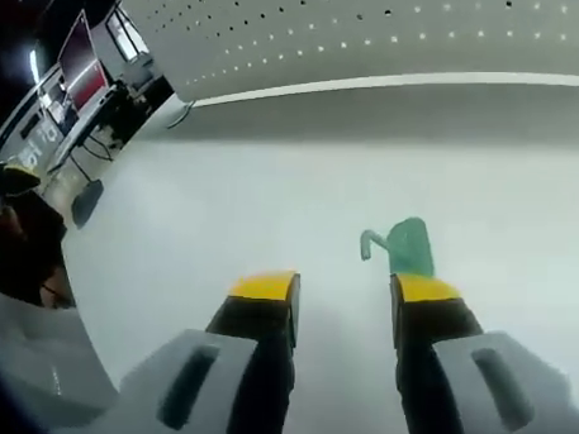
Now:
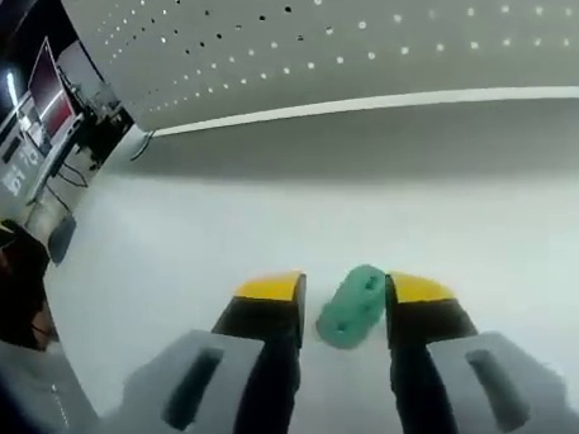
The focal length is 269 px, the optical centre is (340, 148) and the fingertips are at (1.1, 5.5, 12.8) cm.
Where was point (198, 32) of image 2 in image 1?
[242, 11]
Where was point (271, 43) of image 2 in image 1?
[309, 25]
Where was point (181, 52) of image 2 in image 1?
[225, 28]
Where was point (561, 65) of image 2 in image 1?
out of view
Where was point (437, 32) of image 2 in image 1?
[462, 22]
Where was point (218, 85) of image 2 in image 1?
[258, 59]
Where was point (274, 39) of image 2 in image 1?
[311, 21]
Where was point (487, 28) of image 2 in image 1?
[510, 22]
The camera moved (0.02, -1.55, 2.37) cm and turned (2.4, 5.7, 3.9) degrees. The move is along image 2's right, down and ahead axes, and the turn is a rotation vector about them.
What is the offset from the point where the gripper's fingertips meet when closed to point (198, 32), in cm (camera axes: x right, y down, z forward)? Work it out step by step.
Same point in image 1: (242, 11)
Lens distortion: too large to triangulate
Depth: about 20.9 cm
Right of the camera: about -13.3 cm
Down from the camera: about -10.9 cm
Offset = (right, down, depth) - fingertips = (-13.3, -10.9, 20.9) - (1.1, 5.5, 12.8) = (-14.4, -16.4, 8.1) cm
If I closed now, would that point be between the fingertips? no
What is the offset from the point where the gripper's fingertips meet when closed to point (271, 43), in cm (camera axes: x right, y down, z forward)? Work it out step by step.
Same point in image 1: (309, 25)
Lens distortion: small
With the camera's turn undone = (309, 25) rotated by (-2.4, -5.7, -3.9) degrees = (274, 40)
Disparity in x = 274 - 271 = 3 px, too small to triangulate
Depth: about 20.6 cm
Right of the camera: about -5.7 cm
Down from the camera: about -8.7 cm
Offset = (right, down, depth) - fingertips = (-5.7, -8.7, 20.6) - (1.1, 5.5, 12.8) = (-6.8, -14.2, 7.8) cm
If I closed now, would that point be between the fingertips? no
